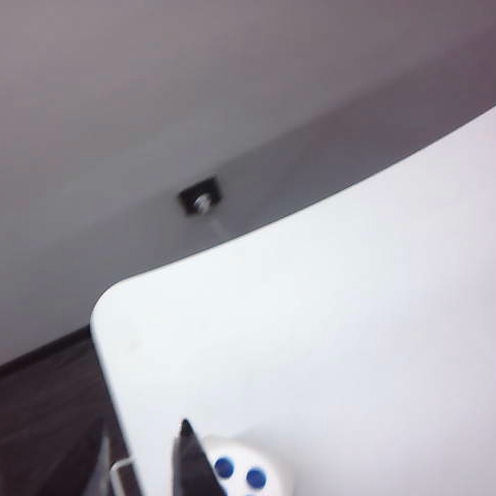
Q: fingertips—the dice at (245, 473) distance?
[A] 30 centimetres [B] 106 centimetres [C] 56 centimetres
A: [A]
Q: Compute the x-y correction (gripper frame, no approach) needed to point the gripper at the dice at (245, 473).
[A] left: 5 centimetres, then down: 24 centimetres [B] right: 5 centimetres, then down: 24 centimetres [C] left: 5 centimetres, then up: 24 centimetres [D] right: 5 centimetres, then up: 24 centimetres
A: [B]
